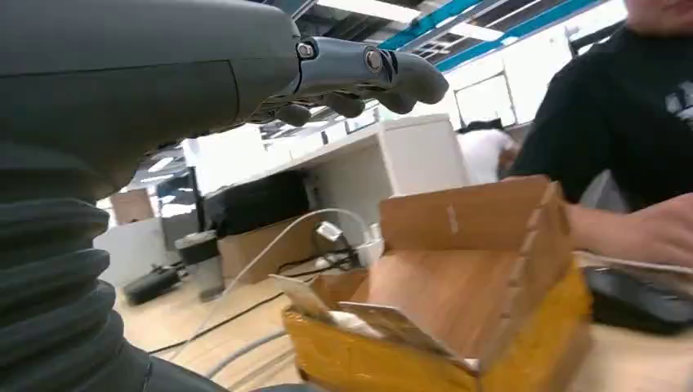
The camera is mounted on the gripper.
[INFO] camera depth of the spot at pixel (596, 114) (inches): 22.9
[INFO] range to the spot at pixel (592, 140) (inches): 23.0
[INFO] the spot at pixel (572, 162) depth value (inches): 23.3
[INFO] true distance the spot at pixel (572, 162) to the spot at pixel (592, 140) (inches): 1.9
